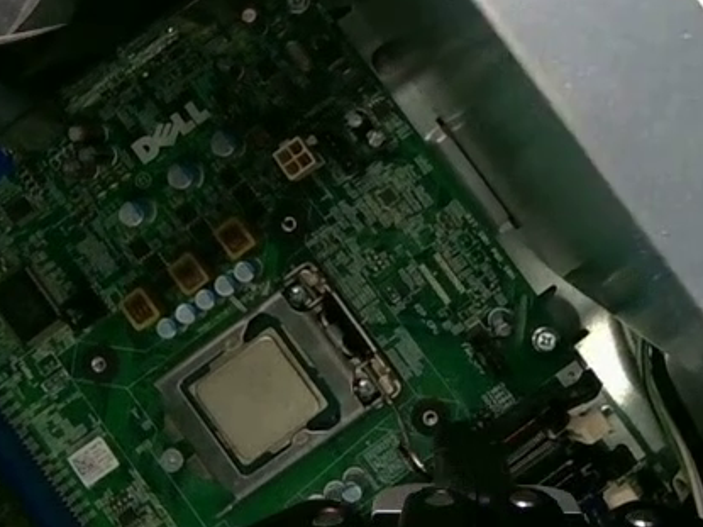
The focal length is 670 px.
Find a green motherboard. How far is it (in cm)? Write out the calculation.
Pixel: (236, 182)
Endpoints: (26, 441), (428, 150)
Apparent size = √((428 - 26)² + (441 - 150)²) = 496 px
Real size ≈ 15.8 cm
Distance from the camera = focal length · real size / apparent size = 670 · 15.8 / 496 = 21.3 cm
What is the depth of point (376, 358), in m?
0.209
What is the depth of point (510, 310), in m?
0.212
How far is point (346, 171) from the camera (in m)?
0.210
